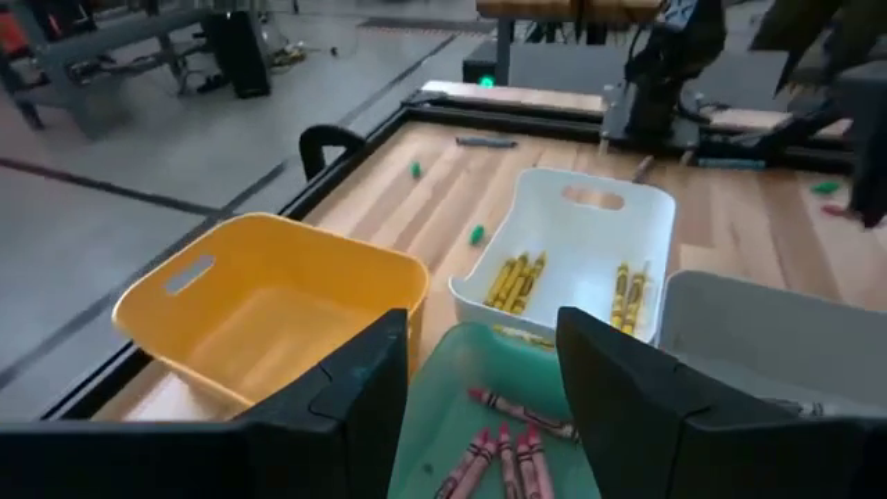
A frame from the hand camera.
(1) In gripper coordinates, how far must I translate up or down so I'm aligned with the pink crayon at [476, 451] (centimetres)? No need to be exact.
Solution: It's 17 cm down.
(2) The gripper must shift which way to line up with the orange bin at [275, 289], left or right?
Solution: Left, no doubt.
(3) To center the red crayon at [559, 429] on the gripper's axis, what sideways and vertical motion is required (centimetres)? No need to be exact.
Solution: To line the gripper up with the red crayon at [559, 429] in its own frame, it should move 7 cm right and 17 cm down.
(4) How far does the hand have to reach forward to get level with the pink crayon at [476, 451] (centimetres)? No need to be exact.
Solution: Something like 14 cm.
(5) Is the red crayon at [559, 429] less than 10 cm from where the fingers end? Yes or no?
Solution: No
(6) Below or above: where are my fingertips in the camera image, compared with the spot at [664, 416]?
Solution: In the camera image, the fingertips are above the spot at [664, 416].
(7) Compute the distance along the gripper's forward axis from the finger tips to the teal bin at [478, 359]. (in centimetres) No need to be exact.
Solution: Around 18 cm forward.
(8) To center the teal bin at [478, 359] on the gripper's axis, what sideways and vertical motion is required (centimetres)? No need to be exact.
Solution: The sideways and vertical offset from the gripper's axis to the teal bin at [478, 359] is 1 cm right and 13 cm down.
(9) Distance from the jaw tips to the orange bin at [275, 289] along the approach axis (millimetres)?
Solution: 293 mm from the fingertips.
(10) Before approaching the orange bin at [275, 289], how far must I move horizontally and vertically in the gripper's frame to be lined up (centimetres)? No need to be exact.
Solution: Move the gripper 17 cm left and 12 cm down.
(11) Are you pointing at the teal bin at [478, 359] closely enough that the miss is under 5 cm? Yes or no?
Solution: No
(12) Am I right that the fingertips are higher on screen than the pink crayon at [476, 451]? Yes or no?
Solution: Yes.
